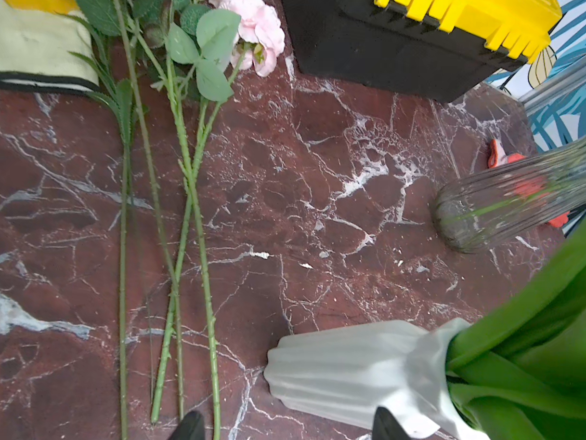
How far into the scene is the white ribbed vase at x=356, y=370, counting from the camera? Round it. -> 18 centimeters
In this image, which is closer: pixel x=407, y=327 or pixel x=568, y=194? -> Pixel x=407, y=327
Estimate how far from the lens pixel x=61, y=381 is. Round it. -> 22 centimeters
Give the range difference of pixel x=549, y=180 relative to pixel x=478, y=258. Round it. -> -13 centimeters
